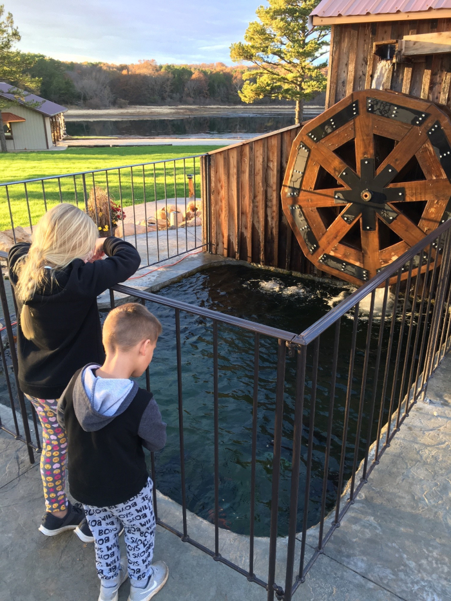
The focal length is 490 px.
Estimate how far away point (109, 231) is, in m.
7.379
